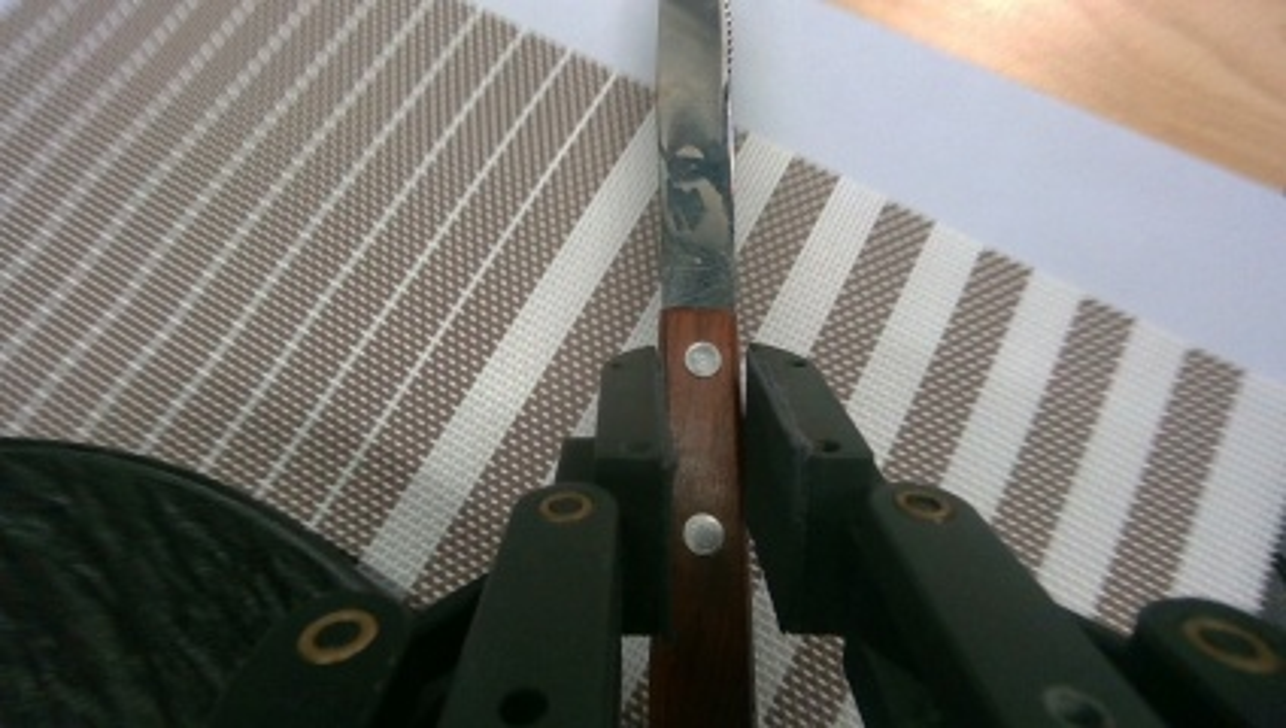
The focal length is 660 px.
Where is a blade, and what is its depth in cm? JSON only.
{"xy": [699, 277], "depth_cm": 10.1}
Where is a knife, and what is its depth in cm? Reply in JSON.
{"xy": [702, 653], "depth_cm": 7.9}
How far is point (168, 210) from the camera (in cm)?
14.5
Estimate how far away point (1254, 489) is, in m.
0.127
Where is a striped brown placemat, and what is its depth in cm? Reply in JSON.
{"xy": [329, 210], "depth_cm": 14.4}
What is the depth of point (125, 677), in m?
0.104
